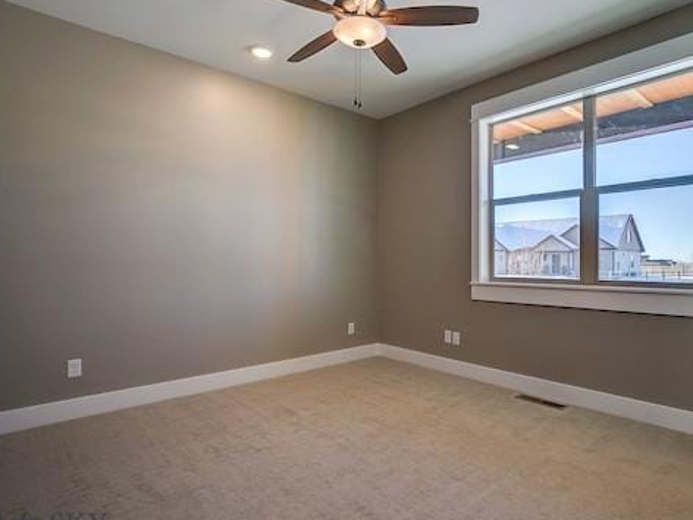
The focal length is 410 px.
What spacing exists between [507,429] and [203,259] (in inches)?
107

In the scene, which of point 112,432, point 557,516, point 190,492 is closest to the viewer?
point 557,516

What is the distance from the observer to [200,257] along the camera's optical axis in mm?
3575

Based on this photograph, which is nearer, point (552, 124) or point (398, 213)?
point (552, 124)

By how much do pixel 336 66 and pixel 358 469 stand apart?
122 inches

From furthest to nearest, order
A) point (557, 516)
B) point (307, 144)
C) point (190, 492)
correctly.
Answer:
point (307, 144), point (190, 492), point (557, 516)

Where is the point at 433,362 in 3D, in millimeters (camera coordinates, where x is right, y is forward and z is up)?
(914, 4111, -1054)

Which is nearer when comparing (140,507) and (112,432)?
(140,507)

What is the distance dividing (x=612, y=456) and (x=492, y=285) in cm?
168

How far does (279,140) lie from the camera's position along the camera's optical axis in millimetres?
4044

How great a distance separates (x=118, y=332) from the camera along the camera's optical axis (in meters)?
3.18

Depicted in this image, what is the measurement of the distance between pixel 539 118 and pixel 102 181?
350 centimetres

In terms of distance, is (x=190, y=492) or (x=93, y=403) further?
(x=93, y=403)

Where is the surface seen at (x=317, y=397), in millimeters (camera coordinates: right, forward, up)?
(-219, 3308, -1114)

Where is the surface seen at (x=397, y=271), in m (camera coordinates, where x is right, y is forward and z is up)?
(0.59, 4.60, -0.13)

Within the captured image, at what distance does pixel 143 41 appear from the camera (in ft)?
10.7

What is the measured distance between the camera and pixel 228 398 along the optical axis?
3334 mm

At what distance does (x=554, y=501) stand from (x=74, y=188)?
3505 millimetres

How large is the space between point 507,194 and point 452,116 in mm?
989

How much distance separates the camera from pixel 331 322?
441cm

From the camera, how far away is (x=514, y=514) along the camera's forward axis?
5.58ft

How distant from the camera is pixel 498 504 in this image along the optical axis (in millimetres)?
1781

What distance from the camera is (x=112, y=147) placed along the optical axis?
3.16 metres
